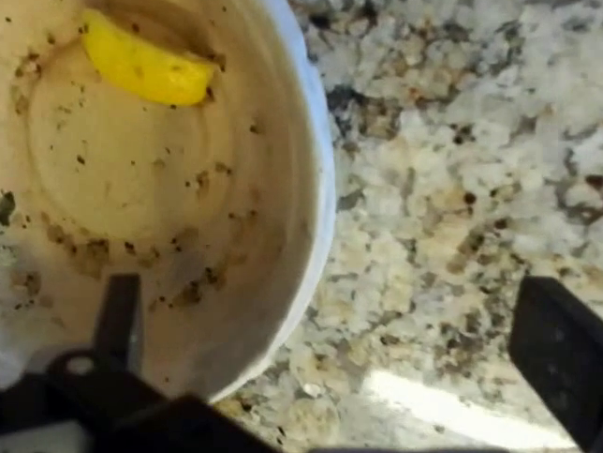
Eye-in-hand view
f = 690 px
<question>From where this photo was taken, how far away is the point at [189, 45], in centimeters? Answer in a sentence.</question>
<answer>The point at [189, 45] sits 26.2 centimeters from the camera.</answer>
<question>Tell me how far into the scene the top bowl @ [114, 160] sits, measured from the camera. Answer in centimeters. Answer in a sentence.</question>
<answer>From where the picture was taken, the top bowl @ [114, 160] is about 28.6 centimeters away.</answer>
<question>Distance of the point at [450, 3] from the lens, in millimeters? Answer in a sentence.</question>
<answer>From the lens, the point at [450, 3] is about 247 millimeters away.</answer>
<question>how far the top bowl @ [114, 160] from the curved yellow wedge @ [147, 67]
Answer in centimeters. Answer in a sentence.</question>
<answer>From the top bowl @ [114, 160] to the curved yellow wedge @ [147, 67] it is 5.2 centimeters.</answer>
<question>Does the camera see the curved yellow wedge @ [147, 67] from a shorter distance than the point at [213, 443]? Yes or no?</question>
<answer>no</answer>
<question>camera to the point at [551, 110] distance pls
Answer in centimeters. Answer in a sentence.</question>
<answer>Relative to the camera, the point at [551, 110] sits at a depth of 25.1 centimeters.</answer>
